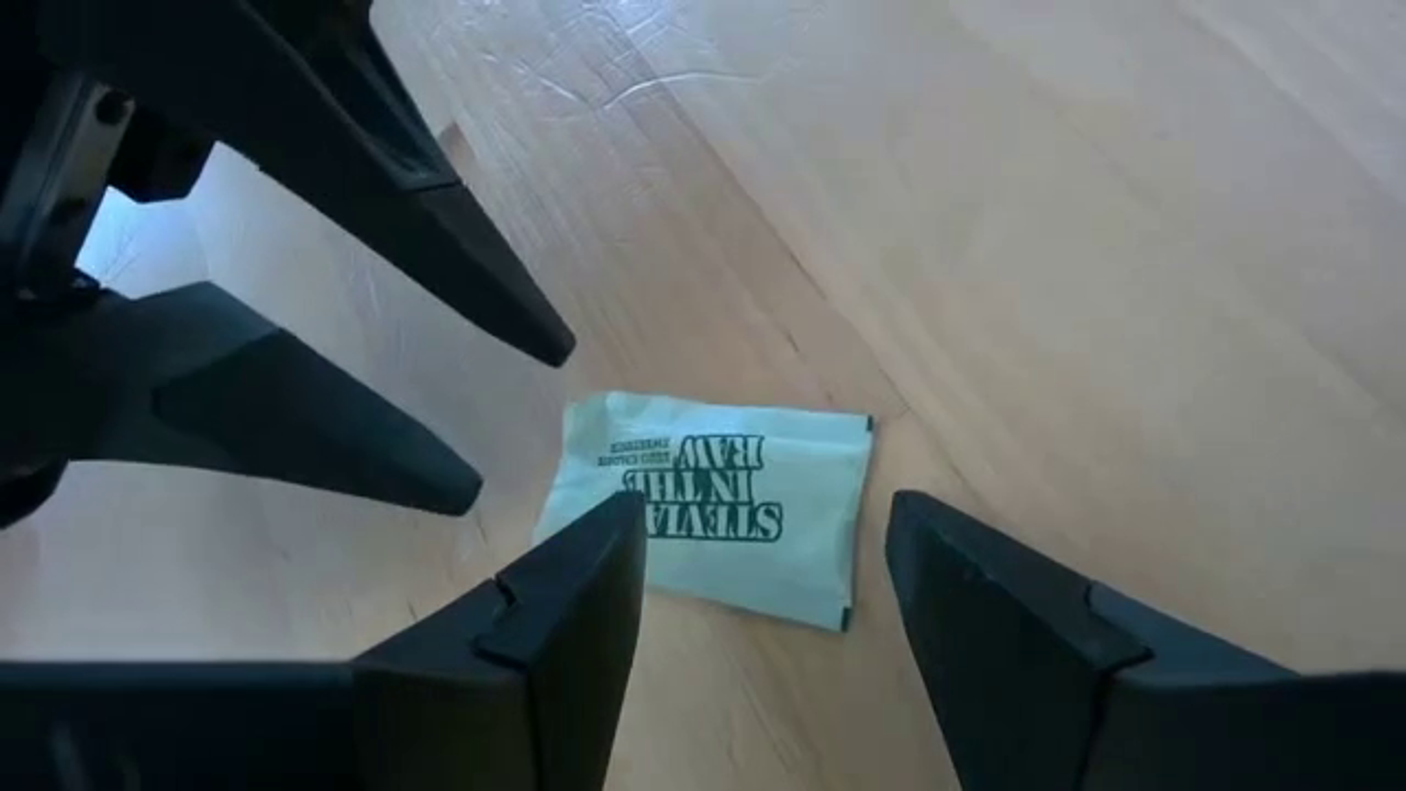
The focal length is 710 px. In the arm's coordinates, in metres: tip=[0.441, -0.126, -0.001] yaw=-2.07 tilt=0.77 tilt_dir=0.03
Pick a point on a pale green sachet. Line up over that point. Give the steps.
Pale green sachet: pixel (708, 504)
Spot straight below the gripper: (778, 526)
Gap right in the picture ≈ -0.011 m
Gap up in the picture ≈ 0.004 m
Picture right, in the arm's axes = (cos(yaw), sin(yaw)) = (cos(-2.07), sin(-2.07)) = (-0.479, -0.878)
Picture up, in the arm's axes = (-sin(yaw), cos(yaw)) = (0.878, -0.479)
Move = gap right × picture right + gap up × picture up = -0.011 × (-0.479, -0.878) + 0.004 × (0.878, -0.479) = (0.009, 0.008) m
Target = tip + move = (0.441, -0.126) + (0.009, 0.008) = (0.450, -0.118) m
Distance to move = √(0.009² + 0.008²) = 0.012 m
Lined up to begin with (within 0.02 m)? 0.012 < 0.02, so yes
